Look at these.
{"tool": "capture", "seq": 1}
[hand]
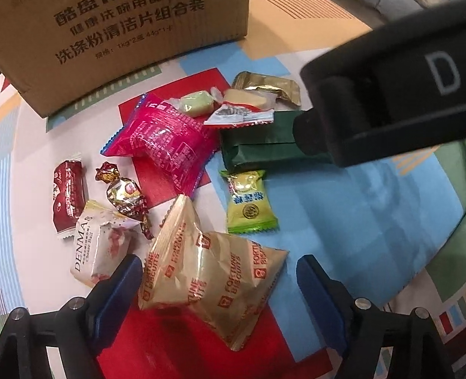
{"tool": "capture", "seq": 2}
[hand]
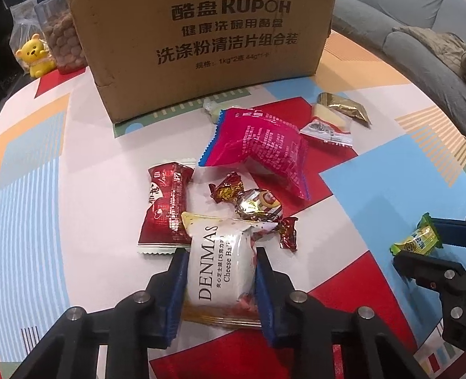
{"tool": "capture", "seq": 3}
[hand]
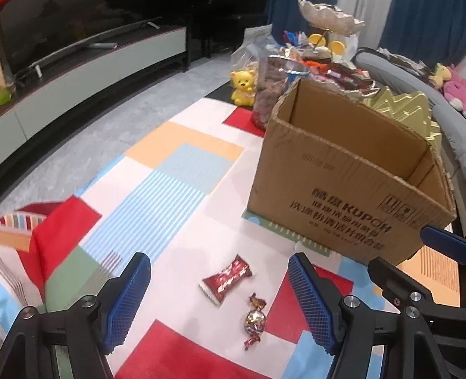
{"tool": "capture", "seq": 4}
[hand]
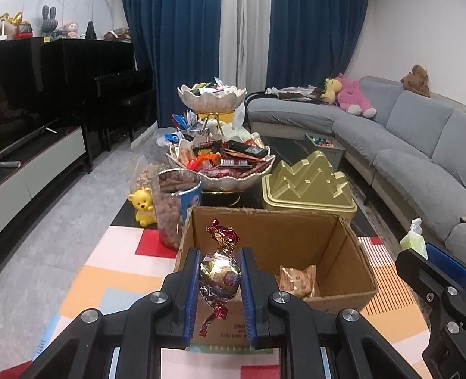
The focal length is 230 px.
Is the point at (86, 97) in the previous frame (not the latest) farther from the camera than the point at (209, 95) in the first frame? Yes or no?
yes
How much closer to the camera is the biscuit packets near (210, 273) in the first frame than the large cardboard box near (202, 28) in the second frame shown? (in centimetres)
4.6 cm
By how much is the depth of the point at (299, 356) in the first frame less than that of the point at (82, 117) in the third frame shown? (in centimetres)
98.3 cm
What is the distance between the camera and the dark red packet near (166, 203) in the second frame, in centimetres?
approx. 12.4 cm
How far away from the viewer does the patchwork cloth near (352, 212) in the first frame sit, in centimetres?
approx. 14.9 cm
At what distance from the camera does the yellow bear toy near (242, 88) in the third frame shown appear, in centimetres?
approx. 48.7 cm
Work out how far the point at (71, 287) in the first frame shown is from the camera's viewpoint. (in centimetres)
approx. 12.5 cm
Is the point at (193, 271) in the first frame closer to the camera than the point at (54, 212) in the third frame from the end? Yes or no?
yes
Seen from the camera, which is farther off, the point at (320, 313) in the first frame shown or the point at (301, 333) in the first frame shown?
the point at (301, 333) in the first frame shown
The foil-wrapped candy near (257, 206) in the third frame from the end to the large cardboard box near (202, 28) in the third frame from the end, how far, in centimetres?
approx. 13.8 cm
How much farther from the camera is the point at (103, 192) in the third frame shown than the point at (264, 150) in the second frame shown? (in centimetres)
17.9 cm
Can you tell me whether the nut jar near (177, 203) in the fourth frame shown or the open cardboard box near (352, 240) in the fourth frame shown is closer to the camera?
the open cardboard box
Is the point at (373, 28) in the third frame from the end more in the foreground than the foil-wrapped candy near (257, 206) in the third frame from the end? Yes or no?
no
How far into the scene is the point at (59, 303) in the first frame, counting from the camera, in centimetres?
approx. 12.0 cm
